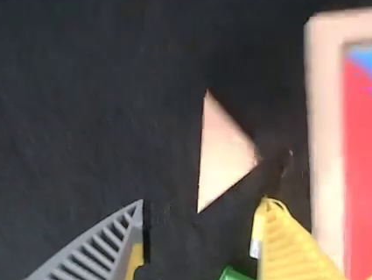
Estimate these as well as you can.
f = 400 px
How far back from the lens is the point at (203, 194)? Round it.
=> about 6 in
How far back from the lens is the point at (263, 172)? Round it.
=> about 6 in
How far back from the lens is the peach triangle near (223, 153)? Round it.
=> about 6 in
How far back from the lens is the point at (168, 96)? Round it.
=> about 6 in
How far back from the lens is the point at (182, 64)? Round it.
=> about 6 in
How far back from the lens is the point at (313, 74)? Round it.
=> about 6 in
